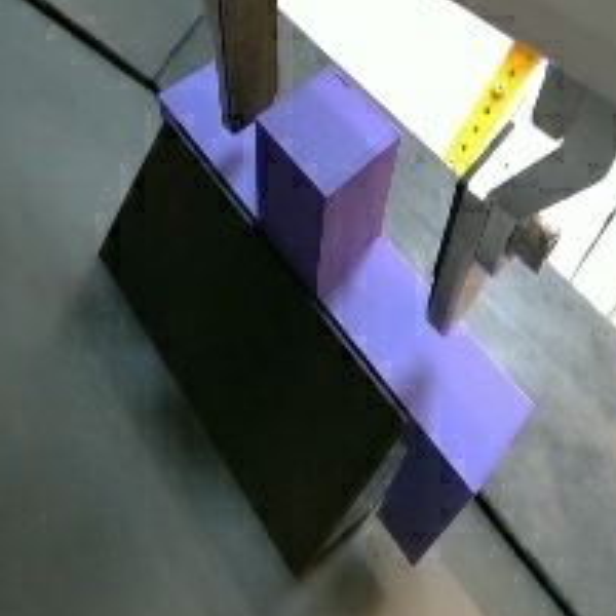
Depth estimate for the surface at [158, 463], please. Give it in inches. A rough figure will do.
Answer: 5 in
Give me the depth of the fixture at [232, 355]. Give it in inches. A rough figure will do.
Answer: 6 in
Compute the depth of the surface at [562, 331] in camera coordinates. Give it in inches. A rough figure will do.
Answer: 16 in
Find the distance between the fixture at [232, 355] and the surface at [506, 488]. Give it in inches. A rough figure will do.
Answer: 10 in
